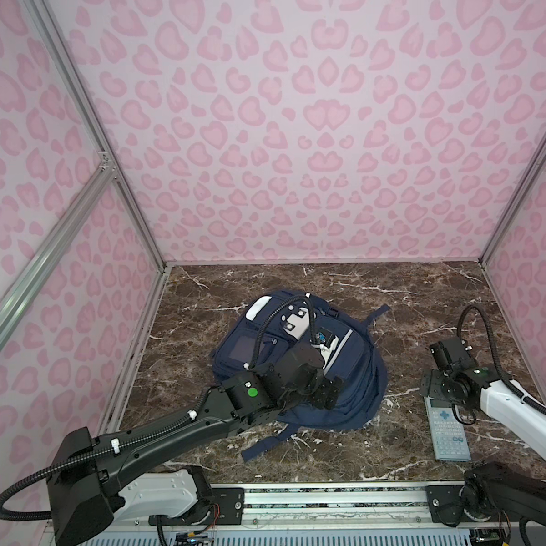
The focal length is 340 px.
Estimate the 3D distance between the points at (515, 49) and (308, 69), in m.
0.477
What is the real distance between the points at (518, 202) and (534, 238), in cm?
12.3
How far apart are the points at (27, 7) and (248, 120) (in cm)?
47.6
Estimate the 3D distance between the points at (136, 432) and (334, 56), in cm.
86.1
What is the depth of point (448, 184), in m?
1.039
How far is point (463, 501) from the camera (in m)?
0.732
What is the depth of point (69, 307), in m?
0.820
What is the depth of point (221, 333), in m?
1.045
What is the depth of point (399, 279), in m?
1.182
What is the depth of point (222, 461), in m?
0.814
